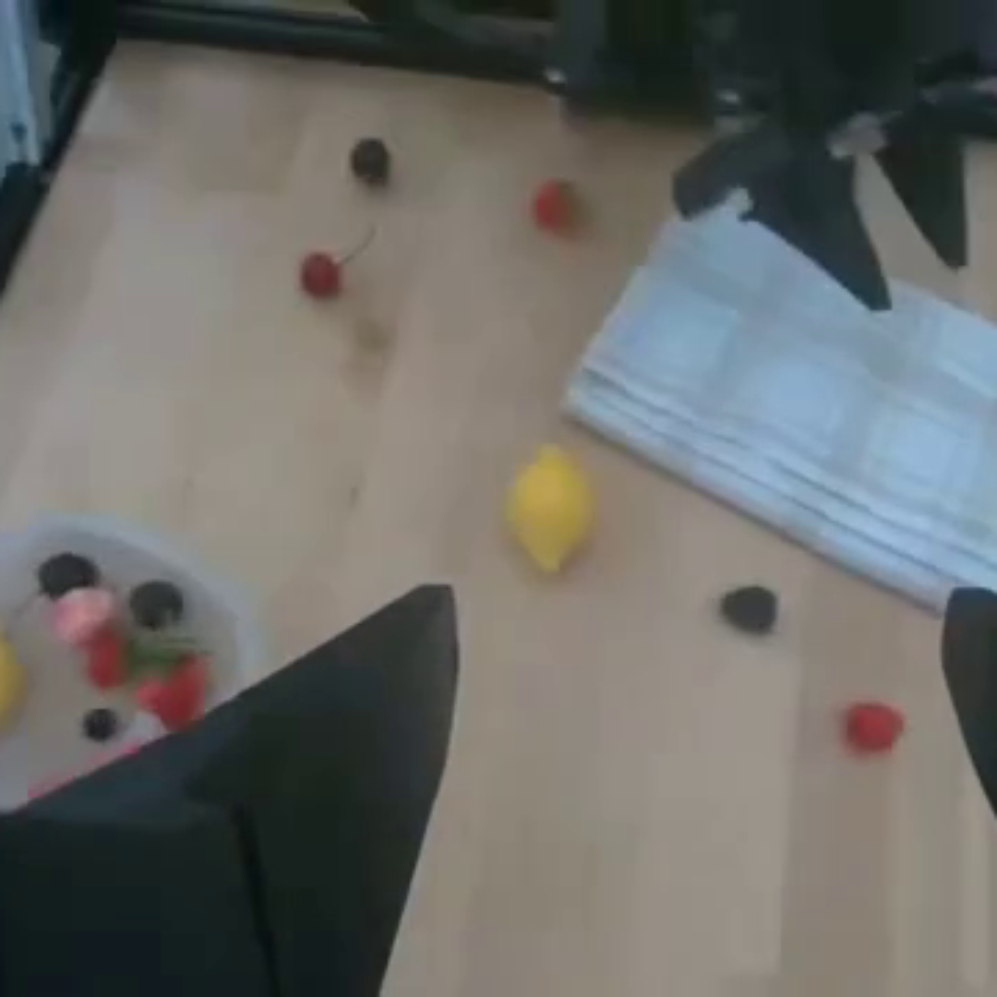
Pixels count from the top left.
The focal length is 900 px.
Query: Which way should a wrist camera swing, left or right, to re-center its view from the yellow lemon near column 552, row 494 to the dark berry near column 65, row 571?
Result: left
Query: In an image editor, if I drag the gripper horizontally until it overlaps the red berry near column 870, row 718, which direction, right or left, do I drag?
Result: right
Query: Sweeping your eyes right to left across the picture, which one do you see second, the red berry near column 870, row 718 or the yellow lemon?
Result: the yellow lemon
